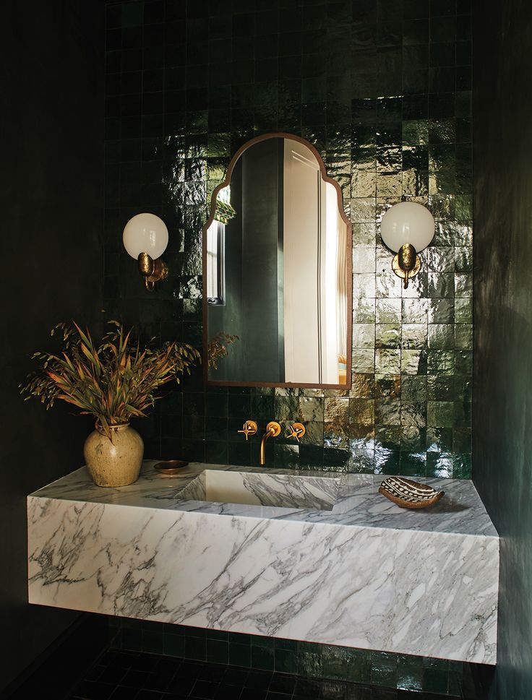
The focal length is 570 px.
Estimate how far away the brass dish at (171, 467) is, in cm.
244.3
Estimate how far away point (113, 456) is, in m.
2.211
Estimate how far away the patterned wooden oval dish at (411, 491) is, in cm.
201.4
